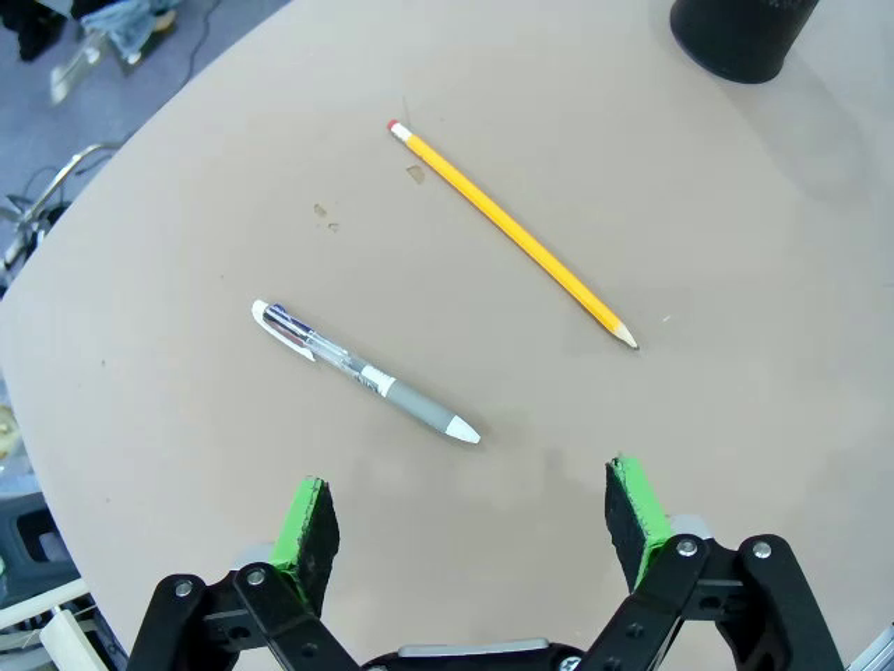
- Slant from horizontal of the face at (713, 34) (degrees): 89
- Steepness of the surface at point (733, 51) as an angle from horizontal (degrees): 89
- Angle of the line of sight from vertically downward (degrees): 12
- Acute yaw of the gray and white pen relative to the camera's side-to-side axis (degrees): 30
